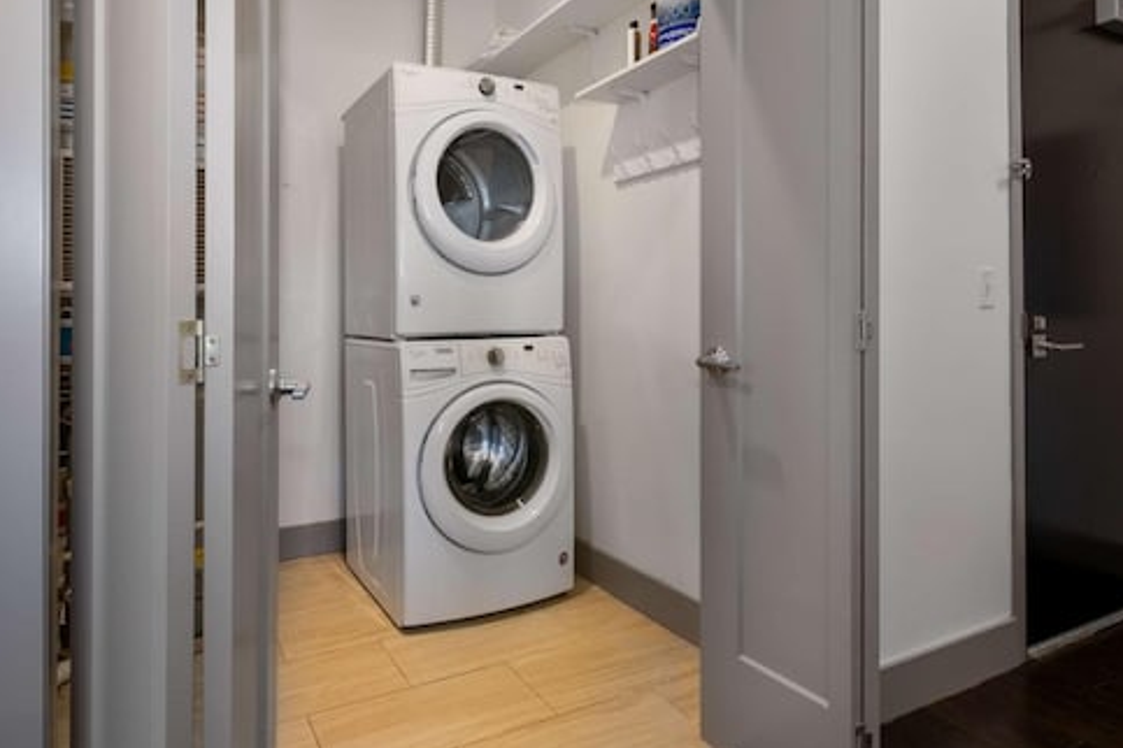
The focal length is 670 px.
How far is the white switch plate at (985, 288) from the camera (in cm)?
190.0
